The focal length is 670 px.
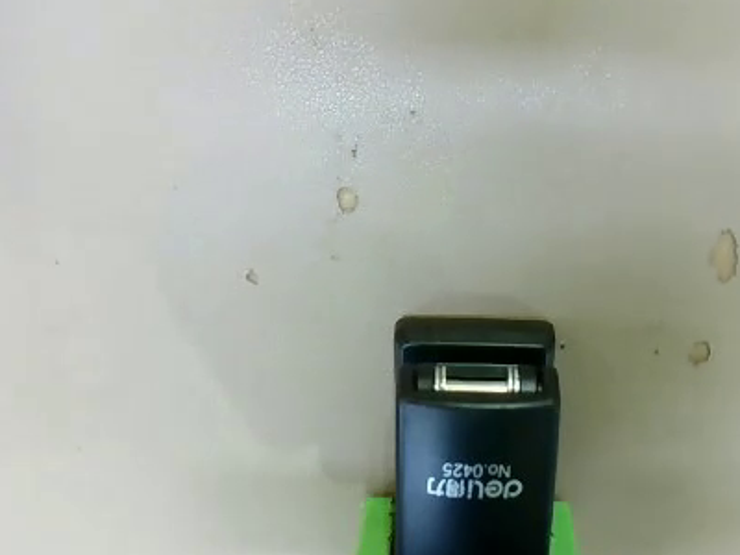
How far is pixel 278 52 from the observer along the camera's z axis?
0.133m

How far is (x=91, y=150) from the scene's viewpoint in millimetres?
146

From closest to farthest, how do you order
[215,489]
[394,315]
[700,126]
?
1. [700,126]
2. [394,315]
3. [215,489]

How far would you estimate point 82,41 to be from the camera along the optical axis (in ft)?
0.451

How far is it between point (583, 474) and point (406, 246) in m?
0.073

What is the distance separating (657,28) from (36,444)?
19.4 cm

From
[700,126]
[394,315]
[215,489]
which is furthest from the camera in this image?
[215,489]

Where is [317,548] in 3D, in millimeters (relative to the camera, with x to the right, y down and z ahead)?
(-16, 75, 176)

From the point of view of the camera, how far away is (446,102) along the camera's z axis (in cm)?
13.2

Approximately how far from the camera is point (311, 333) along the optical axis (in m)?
0.154

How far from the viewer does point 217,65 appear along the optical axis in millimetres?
136

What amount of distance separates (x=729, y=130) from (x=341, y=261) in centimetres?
8.9

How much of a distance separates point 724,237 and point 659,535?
0.275ft

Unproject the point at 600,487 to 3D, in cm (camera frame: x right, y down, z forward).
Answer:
(5.8, 5.3, 15.7)

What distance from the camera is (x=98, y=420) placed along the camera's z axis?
172mm

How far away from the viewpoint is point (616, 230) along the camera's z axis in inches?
5.34

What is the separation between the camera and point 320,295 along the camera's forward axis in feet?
0.492

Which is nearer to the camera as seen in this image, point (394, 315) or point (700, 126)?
point (700, 126)

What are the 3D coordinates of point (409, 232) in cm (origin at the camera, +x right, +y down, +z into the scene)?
(0.8, -1.0, 14.2)

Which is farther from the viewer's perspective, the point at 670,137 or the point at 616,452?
the point at 616,452

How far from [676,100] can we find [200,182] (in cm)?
10.3

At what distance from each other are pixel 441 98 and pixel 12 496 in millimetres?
177

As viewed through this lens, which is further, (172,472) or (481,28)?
(172,472)
